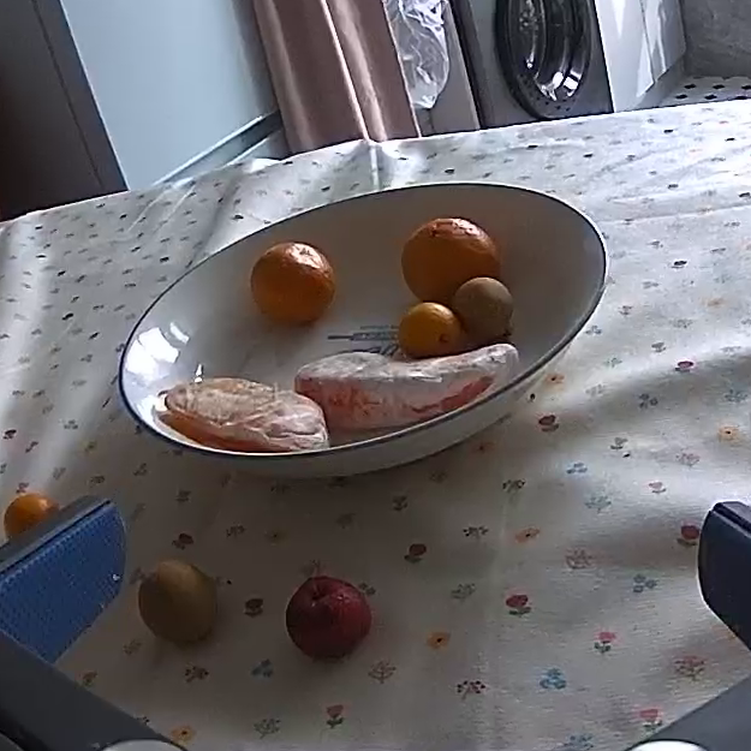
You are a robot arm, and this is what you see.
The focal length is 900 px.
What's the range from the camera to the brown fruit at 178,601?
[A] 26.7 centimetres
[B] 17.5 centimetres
A
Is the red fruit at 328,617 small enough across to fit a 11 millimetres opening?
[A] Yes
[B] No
B
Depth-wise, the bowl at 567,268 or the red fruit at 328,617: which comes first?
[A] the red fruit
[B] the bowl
A
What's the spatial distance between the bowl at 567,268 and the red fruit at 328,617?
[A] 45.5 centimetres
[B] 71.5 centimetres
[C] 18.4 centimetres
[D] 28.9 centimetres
C
